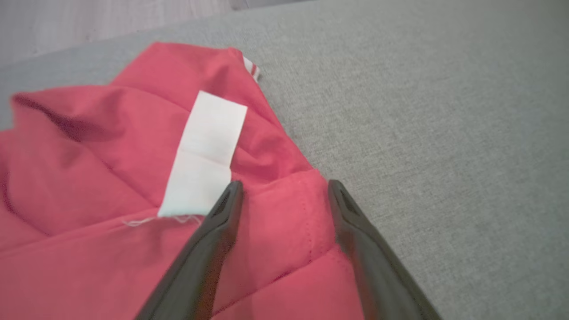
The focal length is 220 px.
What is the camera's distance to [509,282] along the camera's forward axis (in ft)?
0.418

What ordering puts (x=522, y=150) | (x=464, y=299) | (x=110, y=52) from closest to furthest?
1. (x=464, y=299)
2. (x=522, y=150)
3. (x=110, y=52)

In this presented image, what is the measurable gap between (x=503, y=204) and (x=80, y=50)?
38.0cm

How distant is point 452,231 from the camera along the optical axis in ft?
0.437

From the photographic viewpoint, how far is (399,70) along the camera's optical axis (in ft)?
0.587

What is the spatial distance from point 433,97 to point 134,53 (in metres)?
0.267

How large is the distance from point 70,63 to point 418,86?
1.032ft

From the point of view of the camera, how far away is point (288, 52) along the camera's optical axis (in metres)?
0.184

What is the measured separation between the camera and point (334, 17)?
20.6 cm

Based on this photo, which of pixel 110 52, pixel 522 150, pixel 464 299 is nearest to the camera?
pixel 464 299

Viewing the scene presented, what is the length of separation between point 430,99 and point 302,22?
0.434ft

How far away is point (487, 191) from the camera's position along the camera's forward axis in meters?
0.143

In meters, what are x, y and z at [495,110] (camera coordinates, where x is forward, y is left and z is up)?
(0.168, -0.170, 0.048)

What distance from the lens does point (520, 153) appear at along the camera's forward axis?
0.508ft

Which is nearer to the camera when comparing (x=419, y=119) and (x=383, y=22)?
(x=419, y=119)

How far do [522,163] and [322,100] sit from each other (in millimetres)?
155

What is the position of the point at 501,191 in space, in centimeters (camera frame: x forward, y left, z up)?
(14.3, -14.9, -1.5)

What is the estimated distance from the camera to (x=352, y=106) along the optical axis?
0.534 ft

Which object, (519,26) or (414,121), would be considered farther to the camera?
(519,26)

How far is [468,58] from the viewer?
190 millimetres

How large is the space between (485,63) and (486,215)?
5.76 inches

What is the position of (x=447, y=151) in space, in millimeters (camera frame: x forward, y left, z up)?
(151, -115, 13)

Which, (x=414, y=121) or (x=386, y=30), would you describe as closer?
(x=414, y=121)
